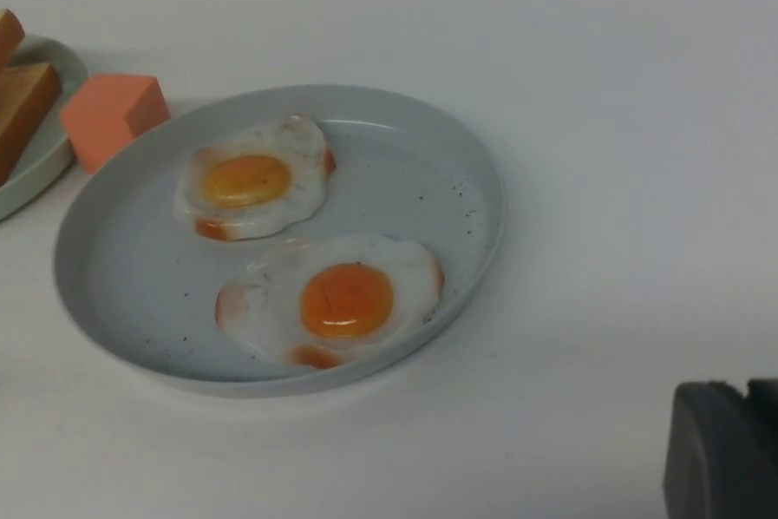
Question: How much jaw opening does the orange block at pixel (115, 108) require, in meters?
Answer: 0.049 metres

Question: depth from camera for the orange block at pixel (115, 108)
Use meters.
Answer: 0.370 metres

